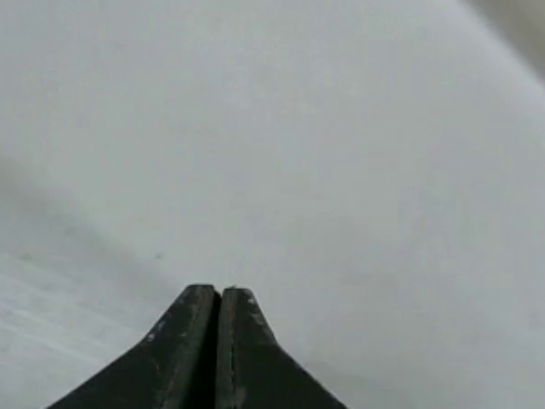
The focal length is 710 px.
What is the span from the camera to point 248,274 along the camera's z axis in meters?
0.44

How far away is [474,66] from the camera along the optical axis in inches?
25.52

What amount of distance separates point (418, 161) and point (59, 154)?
300 mm

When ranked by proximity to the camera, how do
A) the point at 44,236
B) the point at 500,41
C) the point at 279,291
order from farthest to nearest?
1. the point at 500,41
2. the point at 279,291
3. the point at 44,236

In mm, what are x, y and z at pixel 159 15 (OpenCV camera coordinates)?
(-69, -114, 432)

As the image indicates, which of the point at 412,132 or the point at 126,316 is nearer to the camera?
the point at 126,316

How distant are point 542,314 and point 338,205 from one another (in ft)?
0.85

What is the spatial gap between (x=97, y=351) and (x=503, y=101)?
462 millimetres

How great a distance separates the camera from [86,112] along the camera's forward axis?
15.26 inches

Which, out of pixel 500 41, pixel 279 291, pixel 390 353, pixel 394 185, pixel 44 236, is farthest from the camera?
pixel 500 41

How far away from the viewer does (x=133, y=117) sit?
407 mm

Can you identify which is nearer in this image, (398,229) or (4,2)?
(4,2)

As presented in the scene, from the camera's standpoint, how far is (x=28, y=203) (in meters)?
0.36

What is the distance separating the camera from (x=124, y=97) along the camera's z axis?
40.5 cm

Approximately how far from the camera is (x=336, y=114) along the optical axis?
51.7cm

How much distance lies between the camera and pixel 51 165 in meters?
0.37

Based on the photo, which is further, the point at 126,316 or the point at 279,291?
the point at 279,291

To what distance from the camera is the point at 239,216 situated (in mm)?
442

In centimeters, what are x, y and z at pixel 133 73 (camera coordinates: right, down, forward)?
(-8.1, -7.6, 41.2)

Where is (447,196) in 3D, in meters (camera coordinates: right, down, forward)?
(0.141, -0.006, 0.585)

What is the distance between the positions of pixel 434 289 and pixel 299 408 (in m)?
0.49

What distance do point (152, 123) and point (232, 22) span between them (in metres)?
0.10

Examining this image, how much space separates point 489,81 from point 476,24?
0.175ft
